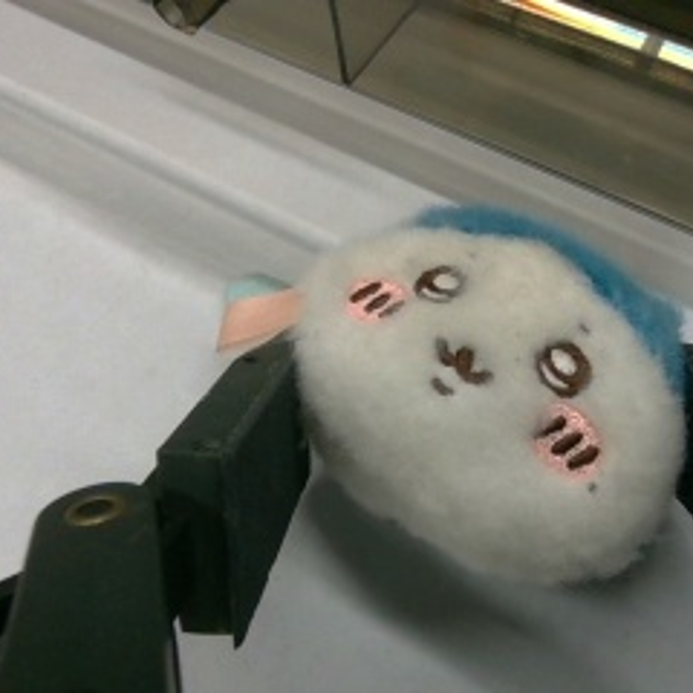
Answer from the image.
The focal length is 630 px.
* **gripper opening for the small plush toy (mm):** 54
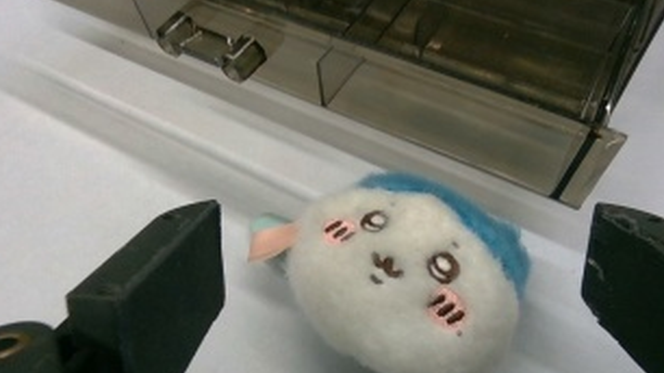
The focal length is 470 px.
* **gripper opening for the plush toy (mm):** 59
